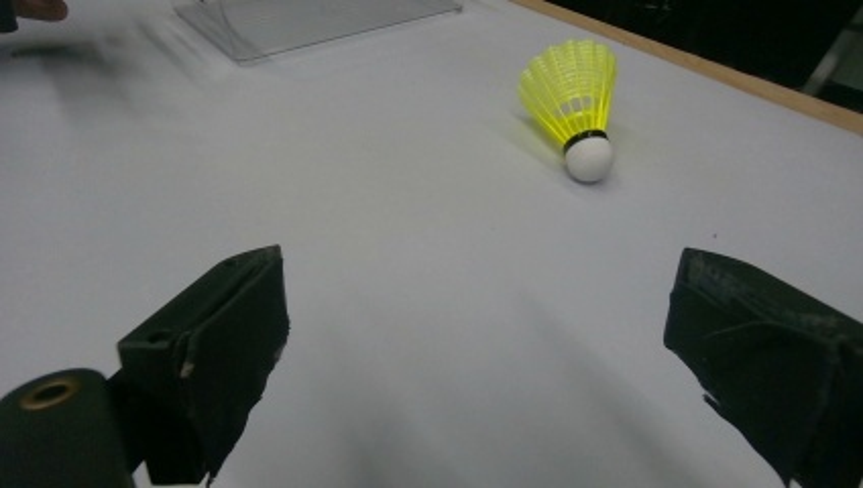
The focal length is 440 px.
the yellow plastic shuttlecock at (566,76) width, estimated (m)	0.051
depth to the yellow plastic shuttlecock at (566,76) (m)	0.266
